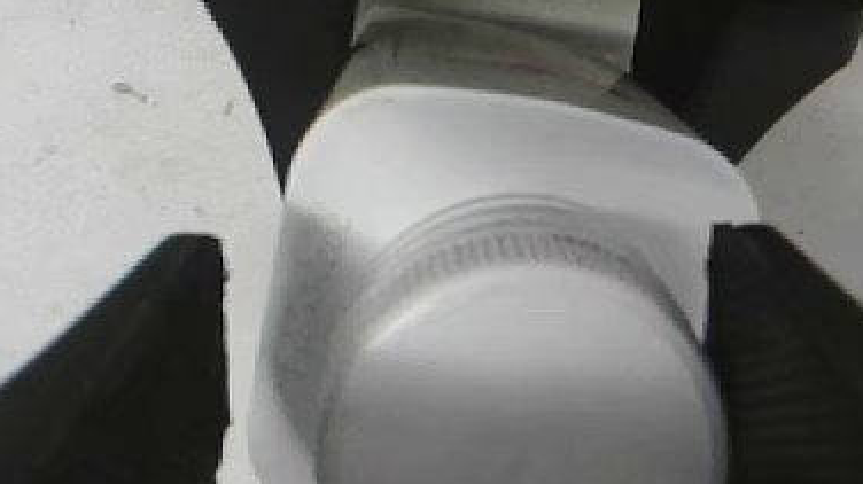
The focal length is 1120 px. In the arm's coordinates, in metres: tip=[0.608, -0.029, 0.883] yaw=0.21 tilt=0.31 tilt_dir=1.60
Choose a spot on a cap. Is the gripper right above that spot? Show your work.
Cap: at (519, 455)
Spot straight below the gripper: (468, 317)
Gap right in the image: about 0.002 m
Gap up in the image: about -0.005 m
Image right, in the arm's axes = (cos(yaw), sin(yaw)) = (cos(0.21), sin(0.21)) = (0.978, 0.208)
Image up, in the arm's axes = (-sin(yaw), cos(yaw)) = (-0.208, 0.978)
Move = gap right * image right + gap up * image up = 0.002 * (0.978, 0.208) + (-0.005) * (-0.208, 0.978) = (0.003, -0.004) m
Goal = tip + move = (0.608, -0.029) + (0.003, -0.004) = (0.611, -0.033) m
Distance to move = sqrt(0.003^2 + (-0.004)^2) = 0.005 m
Lined up (within 0.02 m)? 0.005 < 0.02, so yes
